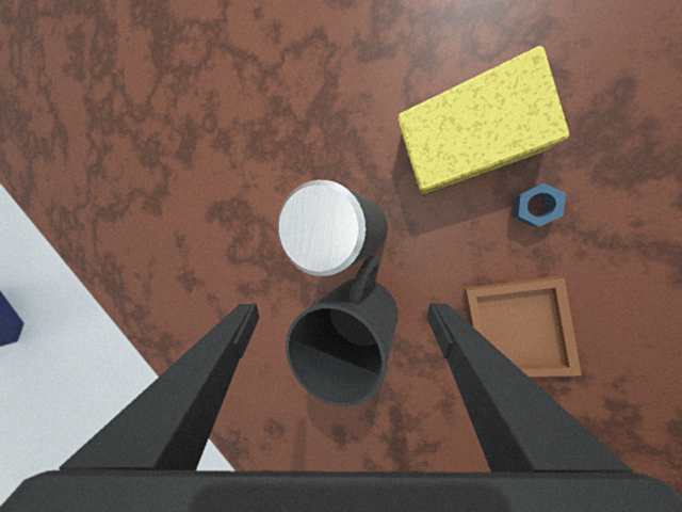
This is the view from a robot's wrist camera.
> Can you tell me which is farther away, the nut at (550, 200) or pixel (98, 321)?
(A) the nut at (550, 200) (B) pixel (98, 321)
(B) pixel (98, 321)
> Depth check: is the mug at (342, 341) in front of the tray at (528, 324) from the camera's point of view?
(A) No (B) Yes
(A) No
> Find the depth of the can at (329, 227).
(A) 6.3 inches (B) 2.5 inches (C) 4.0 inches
(A) 6.3 inches
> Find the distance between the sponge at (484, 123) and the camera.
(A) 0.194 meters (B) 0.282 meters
(A) 0.194 meters
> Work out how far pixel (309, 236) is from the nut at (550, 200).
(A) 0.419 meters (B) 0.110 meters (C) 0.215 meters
(C) 0.215 meters
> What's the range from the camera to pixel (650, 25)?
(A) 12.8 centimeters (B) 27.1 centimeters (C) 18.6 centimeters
(C) 18.6 centimeters
